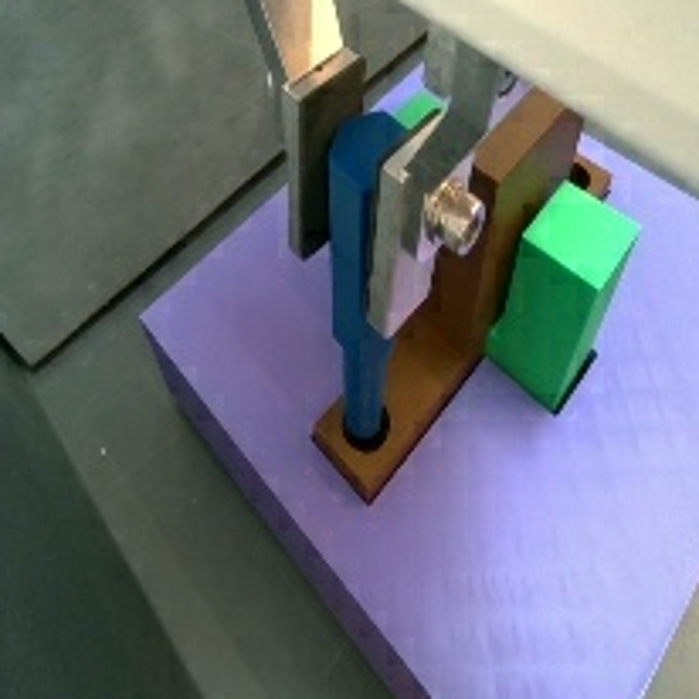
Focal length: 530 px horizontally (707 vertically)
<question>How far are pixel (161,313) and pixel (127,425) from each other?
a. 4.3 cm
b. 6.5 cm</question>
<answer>b. 6.5 cm</answer>
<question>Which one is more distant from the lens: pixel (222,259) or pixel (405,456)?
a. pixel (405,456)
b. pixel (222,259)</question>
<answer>b. pixel (222,259)</answer>
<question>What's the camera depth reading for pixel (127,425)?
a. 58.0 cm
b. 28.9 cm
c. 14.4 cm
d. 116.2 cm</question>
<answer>b. 28.9 cm</answer>
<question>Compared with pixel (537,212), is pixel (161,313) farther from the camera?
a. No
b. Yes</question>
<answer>b. Yes</answer>
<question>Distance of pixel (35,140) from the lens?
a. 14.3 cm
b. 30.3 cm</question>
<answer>b. 30.3 cm</answer>
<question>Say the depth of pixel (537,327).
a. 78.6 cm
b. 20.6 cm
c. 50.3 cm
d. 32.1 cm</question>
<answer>b. 20.6 cm</answer>
